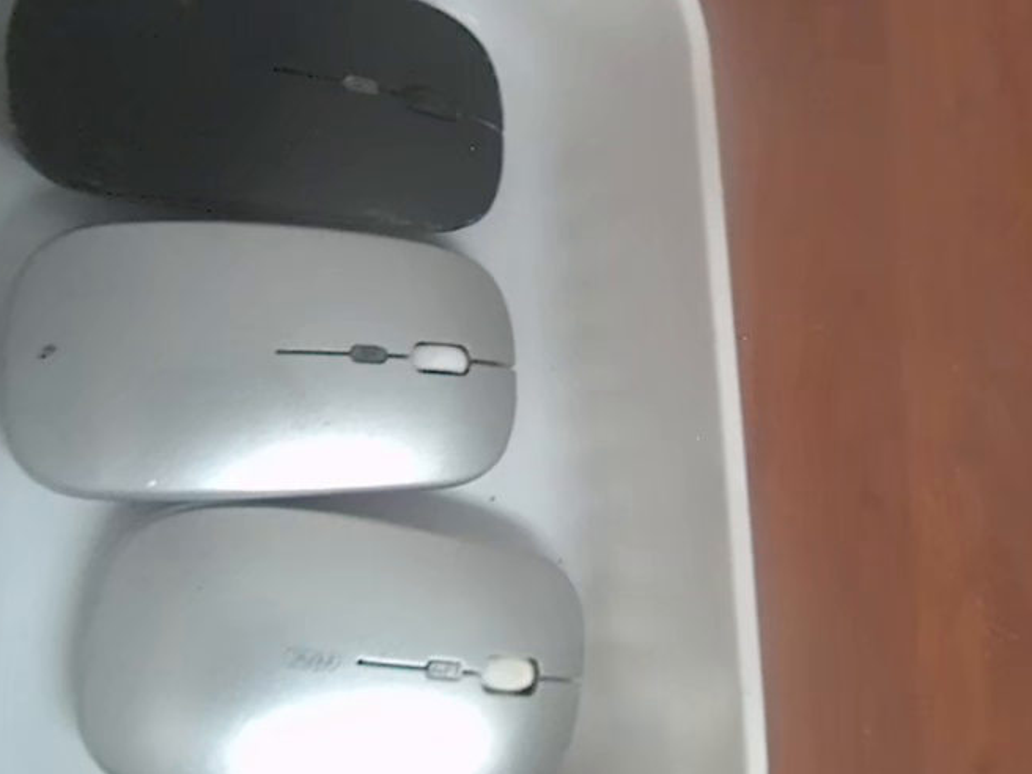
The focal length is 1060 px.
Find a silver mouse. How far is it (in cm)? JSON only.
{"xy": [310, 659], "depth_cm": 21.9}
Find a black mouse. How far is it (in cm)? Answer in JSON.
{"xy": [227, 84], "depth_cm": 23.3}
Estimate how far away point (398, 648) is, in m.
0.228
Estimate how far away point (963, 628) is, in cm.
35.0
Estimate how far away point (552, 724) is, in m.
0.249
